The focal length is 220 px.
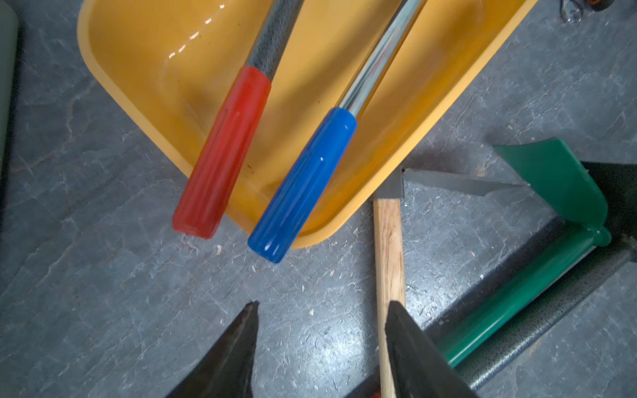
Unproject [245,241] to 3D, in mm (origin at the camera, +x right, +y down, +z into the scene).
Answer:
(-76, 45, 228)

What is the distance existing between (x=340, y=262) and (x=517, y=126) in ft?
0.82

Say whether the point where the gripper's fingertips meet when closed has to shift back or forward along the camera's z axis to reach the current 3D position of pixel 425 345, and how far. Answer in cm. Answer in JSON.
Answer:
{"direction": "back", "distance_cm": 2.6}

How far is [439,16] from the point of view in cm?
25.1

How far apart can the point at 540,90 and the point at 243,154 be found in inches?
13.49

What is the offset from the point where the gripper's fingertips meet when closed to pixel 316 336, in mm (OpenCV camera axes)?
(-4, 84, 130)

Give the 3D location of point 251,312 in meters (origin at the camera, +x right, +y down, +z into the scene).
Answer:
(-0.028, 0.046, 0.092)

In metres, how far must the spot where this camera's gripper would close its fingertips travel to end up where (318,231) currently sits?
0.07

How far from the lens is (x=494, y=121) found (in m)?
0.26

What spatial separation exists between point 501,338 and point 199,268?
303mm

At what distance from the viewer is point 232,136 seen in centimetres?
14.4

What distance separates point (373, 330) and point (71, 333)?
29.2 centimetres

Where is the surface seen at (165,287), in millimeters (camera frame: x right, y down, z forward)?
(-154, 86, 220)

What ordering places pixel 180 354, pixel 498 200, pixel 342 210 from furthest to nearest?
pixel 498 200, pixel 180 354, pixel 342 210

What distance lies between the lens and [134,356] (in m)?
0.21

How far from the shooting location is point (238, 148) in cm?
14.6

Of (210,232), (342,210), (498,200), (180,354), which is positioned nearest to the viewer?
(210,232)

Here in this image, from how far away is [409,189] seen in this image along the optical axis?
243 mm

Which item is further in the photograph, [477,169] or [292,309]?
[477,169]

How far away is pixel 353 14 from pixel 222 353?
0.30m

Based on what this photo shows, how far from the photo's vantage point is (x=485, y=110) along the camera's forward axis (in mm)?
255

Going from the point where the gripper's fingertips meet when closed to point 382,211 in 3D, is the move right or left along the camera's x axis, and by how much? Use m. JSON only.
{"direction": "right", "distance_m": 0.058}

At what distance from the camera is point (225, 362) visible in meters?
0.07

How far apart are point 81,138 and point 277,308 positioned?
257mm

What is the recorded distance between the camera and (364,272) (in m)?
0.23

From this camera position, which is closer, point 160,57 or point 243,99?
point 243,99

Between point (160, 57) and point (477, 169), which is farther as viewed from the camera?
point (477, 169)
